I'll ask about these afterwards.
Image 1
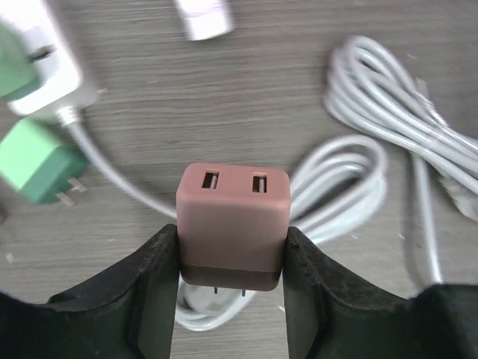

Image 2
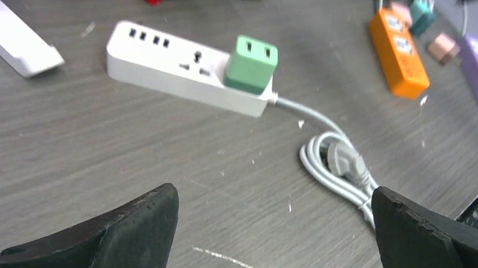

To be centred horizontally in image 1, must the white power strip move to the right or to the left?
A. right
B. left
A.
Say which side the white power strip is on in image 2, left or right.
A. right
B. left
B.
